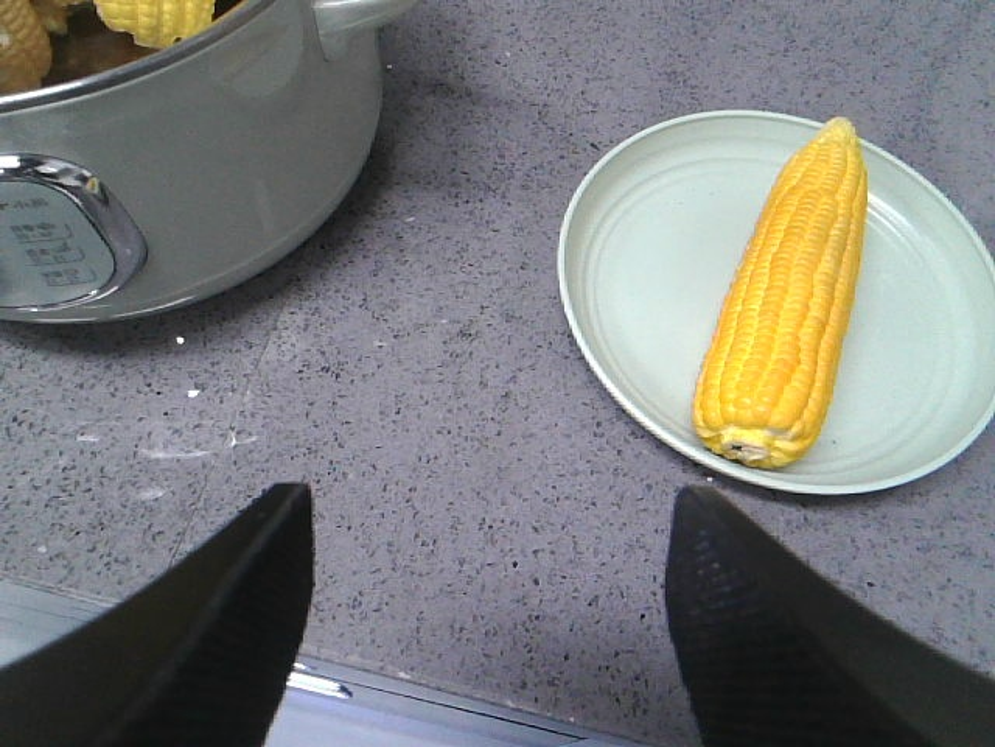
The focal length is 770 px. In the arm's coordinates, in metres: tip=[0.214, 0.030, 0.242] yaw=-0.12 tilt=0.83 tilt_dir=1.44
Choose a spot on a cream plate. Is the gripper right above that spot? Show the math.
Cream plate: pixel (658, 224)
Spot straight below the gripper: (477, 650)
Offset right in the picture ≈ 0.082 m
Offset up in the picture ≈ 0.194 m
Picture right, in the arm's axes = (cos(yaw), sin(yaw)) = (cos(-0.12), sin(-0.12)) = (0.993, -0.120)
Picture up, in the arm's axes = (-sin(yaw), cos(yaw)) = (0.120, 0.993)
Move = offset right × picture right + offset up × picture up = 0.082 × (0.993, -0.120) + 0.194 × (0.120, 0.993) = (0.105, 0.183) m
New position = tip + move = (0.214, 0.030) + (0.105, 0.183) = (0.319, 0.213) m
Distance to move = √(0.105² + 0.183²) = 0.211 m
Lined up (within 0.02 m)? 0.211 ≥ 0.02, so no
